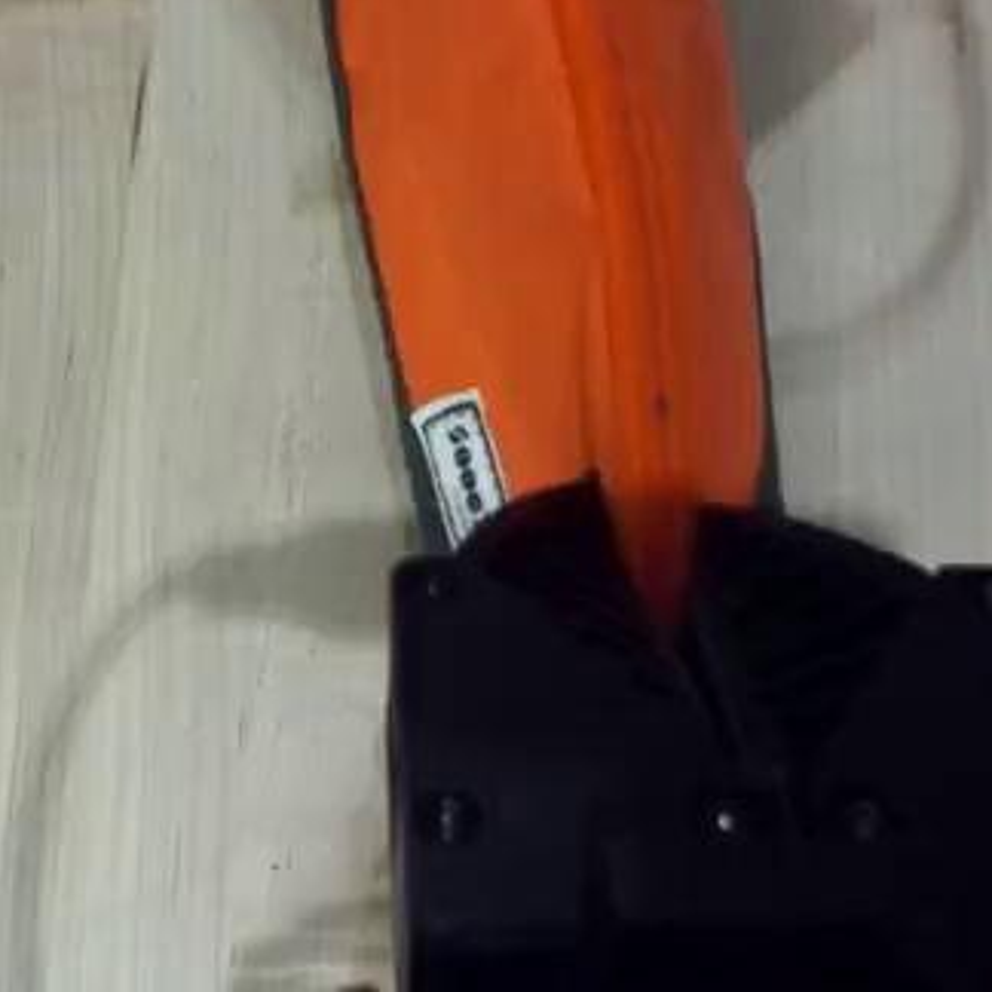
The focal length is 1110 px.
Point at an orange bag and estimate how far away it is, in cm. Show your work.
Location: (546, 148)
Edges: (376, 277), (751, 218)
Size in pixels = sqrt((751 - 376)**2 + (277 - 218)**2) = 380 px
True size ~ 7.0 cm
Depth = focal length * true size / size in pixels = 1110 * 7.0 / 380 = 20.4 cm
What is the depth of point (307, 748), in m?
0.27
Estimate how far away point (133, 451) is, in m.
0.29
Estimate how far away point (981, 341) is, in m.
0.27
